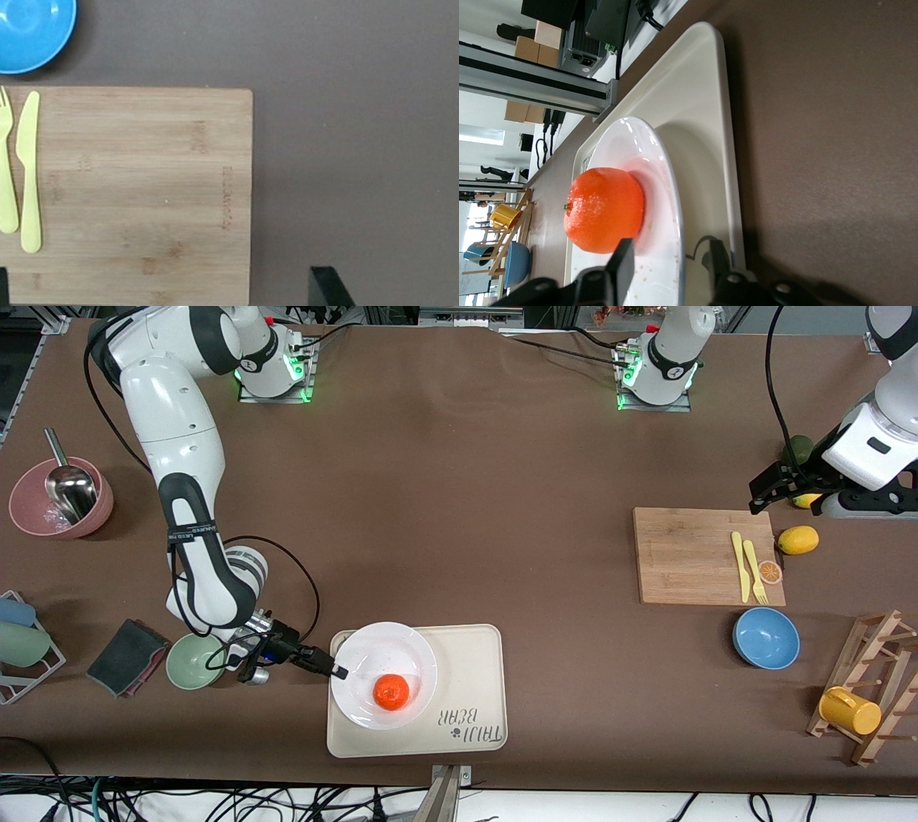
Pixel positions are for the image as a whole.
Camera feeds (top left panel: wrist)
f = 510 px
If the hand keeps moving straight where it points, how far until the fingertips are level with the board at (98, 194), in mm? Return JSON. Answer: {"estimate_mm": 378}
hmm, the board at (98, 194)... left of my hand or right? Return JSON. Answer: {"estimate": "left"}
